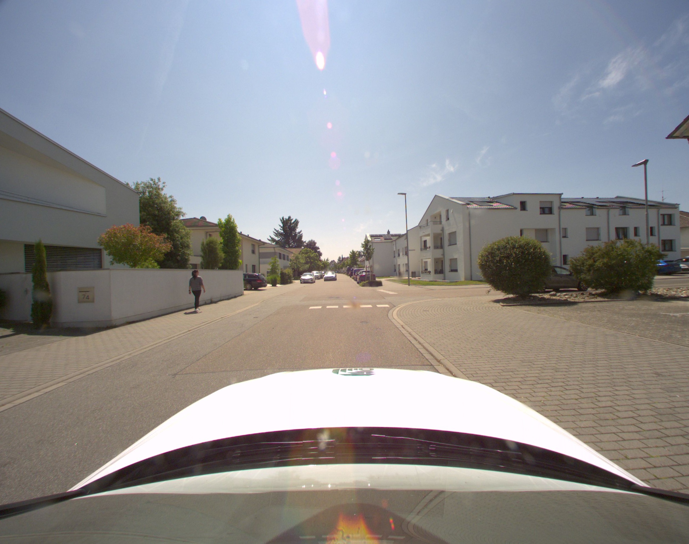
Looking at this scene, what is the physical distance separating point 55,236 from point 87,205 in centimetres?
222

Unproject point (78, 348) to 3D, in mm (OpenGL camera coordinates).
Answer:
(-6081, -1726, -5778)

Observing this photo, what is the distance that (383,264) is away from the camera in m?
55.0

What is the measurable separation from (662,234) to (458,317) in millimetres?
38676

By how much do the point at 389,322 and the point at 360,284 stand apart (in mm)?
17737

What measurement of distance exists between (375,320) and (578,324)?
16.2ft

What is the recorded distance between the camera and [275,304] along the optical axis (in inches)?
487

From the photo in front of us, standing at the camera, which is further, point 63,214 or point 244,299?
point 244,299

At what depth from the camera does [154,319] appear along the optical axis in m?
9.16

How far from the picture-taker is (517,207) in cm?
2646

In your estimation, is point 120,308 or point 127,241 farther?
point 127,241

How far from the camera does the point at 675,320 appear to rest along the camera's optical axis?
19.9 ft

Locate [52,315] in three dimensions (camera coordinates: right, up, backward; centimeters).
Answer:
(-886, -133, -769)

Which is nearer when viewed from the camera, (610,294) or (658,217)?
(610,294)

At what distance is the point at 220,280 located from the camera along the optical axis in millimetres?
14942

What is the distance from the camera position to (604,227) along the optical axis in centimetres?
2793

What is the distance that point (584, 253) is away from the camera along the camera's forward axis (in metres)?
10.9

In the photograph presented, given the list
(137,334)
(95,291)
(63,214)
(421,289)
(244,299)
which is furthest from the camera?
(421,289)

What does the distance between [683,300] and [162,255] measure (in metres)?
20.7

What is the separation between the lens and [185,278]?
11552mm

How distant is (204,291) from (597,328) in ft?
42.5

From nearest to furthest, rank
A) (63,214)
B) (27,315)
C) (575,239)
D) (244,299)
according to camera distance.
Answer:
(27,315)
(63,214)
(244,299)
(575,239)

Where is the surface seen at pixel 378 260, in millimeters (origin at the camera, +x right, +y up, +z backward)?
(6214, 2169, -54934)
